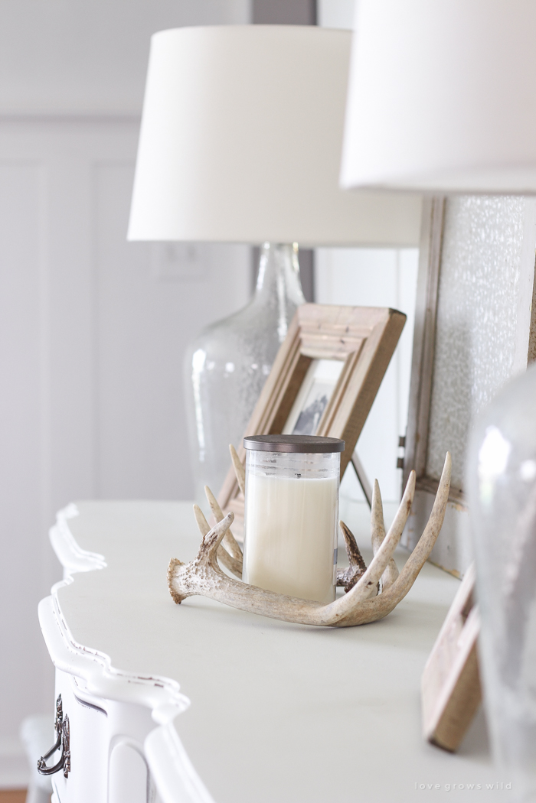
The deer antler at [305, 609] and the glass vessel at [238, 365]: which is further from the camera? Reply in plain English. Ranking the deer antler at [305, 609] and the glass vessel at [238, 365] by depth, the farther comes out as the glass vessel.
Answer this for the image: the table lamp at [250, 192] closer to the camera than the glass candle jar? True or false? false
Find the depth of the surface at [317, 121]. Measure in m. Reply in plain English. By my estimate, the surface at [317, 121] is 1.52 meters from the camera.
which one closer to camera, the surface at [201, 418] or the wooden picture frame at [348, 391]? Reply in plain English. Comparing the surface at [201, 418] with the wooden picture frame at [348, 391], the nearer to the camera is the wooden picture frame at [348, 391].
